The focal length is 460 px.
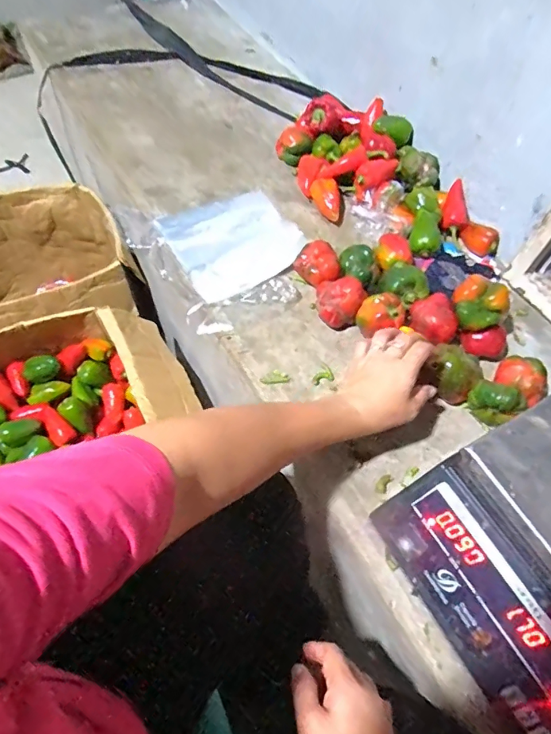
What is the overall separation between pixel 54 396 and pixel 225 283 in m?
0.388

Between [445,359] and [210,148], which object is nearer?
[445,359]

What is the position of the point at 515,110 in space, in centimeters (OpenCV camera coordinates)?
(32.0, -34.3, 61.4)

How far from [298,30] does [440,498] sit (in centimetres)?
107.9

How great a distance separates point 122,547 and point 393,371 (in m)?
0.321

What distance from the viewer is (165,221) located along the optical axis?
705 millimetres

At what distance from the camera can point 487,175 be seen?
26.67 inches

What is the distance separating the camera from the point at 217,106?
87.5 centimetres

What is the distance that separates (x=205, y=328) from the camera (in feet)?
1.969

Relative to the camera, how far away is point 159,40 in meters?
1.023

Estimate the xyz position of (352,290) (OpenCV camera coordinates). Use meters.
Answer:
(0.097, -0.097, 0.585)

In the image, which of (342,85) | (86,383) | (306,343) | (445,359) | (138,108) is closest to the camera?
(445,359)

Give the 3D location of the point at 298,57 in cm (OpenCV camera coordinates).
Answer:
(5.4, -71.5, 106.3)

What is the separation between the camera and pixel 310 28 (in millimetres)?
1029

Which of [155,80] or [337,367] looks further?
[155,80]

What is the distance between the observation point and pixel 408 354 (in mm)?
479

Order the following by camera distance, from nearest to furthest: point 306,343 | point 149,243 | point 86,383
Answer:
point 306,343 < point 149,243 < point 86,383

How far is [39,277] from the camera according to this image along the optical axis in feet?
3.520

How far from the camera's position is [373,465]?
0.518 metres

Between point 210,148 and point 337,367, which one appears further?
point 210,148

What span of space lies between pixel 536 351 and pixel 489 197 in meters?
0.240

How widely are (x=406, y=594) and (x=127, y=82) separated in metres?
1.005

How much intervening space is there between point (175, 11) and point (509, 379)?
108.5cm
